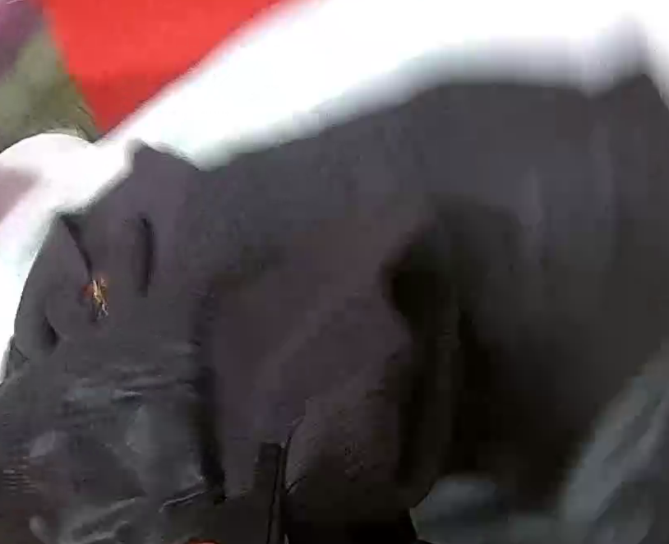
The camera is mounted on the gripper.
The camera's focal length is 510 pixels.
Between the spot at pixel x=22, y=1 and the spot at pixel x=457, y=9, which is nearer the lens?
The spot at pixel x=457, y=9.
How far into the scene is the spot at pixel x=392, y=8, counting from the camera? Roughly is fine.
0.32 m.
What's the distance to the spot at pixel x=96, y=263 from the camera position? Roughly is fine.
0.29 m.
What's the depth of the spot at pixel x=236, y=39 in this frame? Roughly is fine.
0.43 m.
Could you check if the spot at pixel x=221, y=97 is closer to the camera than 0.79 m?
Yes.
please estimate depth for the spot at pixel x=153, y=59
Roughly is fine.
0.45 m.
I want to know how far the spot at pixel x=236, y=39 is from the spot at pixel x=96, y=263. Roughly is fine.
0.25 m.
